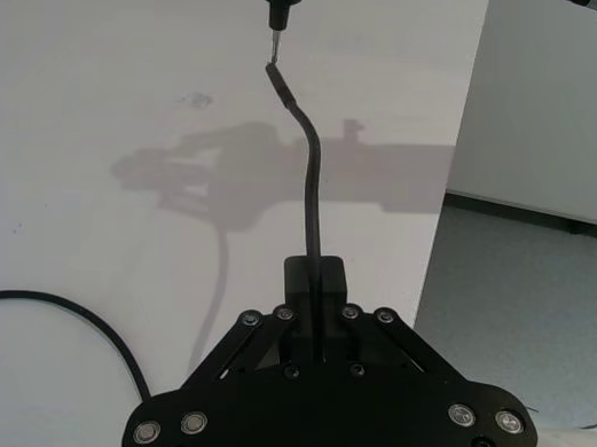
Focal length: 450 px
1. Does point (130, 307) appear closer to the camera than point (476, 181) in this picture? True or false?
true
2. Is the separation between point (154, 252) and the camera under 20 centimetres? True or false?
false
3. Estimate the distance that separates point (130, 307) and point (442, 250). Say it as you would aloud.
one hundred fifteen centimetres
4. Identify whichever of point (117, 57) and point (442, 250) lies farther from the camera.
point (442, 250)
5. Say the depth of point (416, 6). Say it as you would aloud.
fifty-four centimetres
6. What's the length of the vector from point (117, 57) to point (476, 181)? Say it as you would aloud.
one hundred eleven centimetres
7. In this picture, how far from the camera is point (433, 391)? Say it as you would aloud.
eleven centimetres
